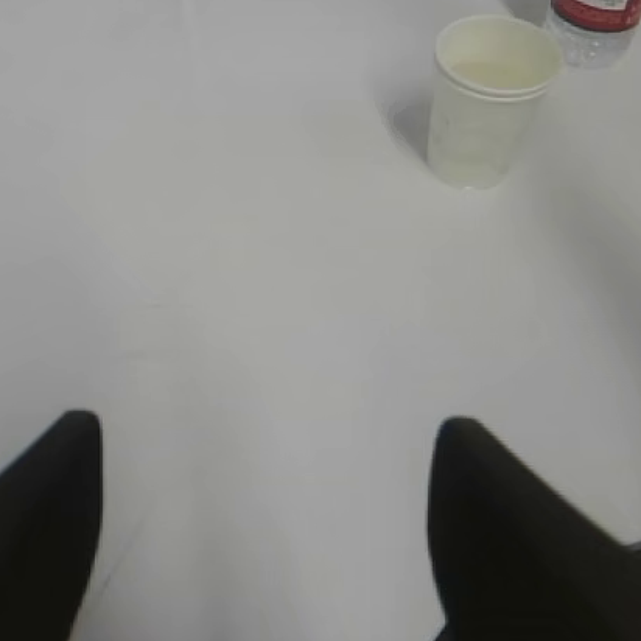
<question>Forward gap along the tool axis between gripper tips and the cup near column 489, row 101?</question>
<answer>around 32.5 cm</answer>
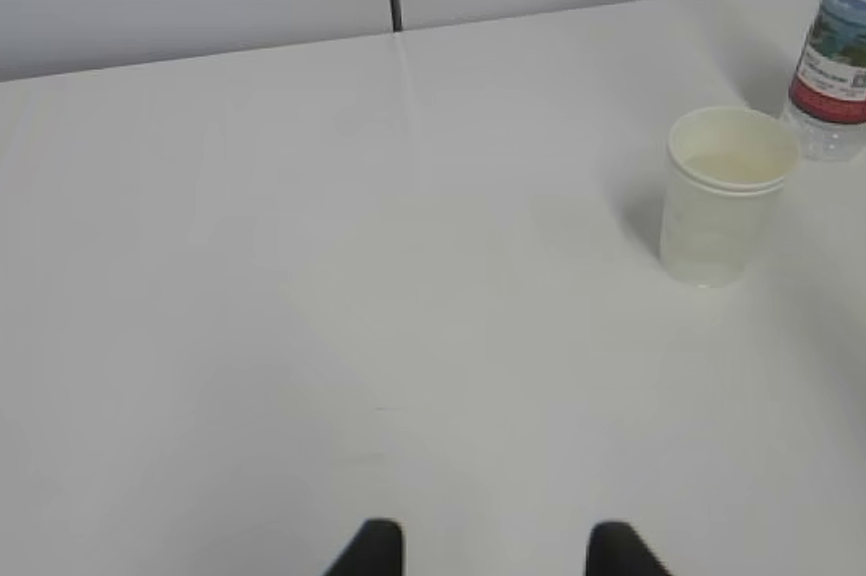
<question>Forward gap along the tool axis between gripper tips and the paper cup?</question>
<answer>around 32.3 cm</answer>
